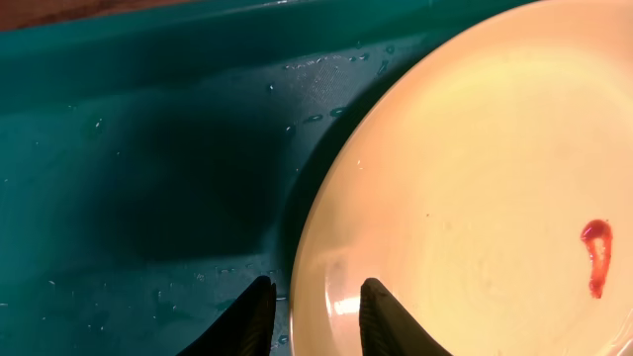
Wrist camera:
distance from camera to the yellow-green plate at (475, 178) - 113 mm
lens-to-point at (576, 116) distance - 114 mm
the point at (118, 82) observed depth - 92 mm
distance camera to the point at (51, 86) - 89 mm
